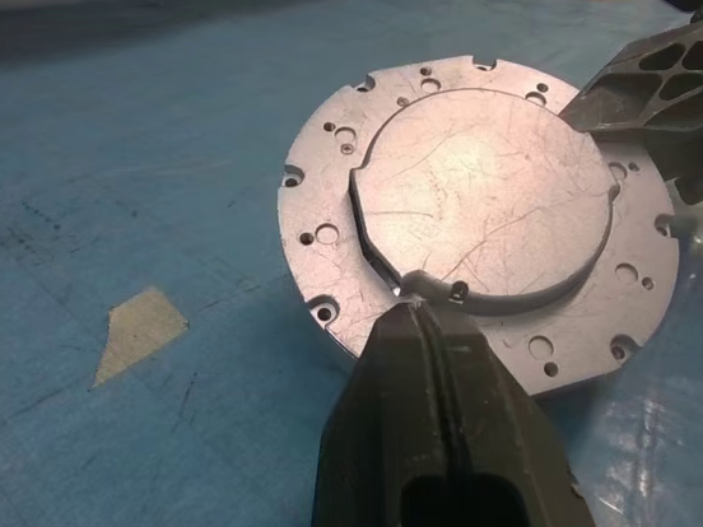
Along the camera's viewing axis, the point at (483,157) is 12.1 cm out.
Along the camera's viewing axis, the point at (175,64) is 33.5 cm out.
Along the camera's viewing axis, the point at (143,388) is 12.6 cm out.
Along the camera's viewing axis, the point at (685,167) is 14.9 cm out.
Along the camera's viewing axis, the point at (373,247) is 11.0 cm out.
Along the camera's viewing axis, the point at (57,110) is 26.9 cm out.
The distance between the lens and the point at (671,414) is 12.0 cm.
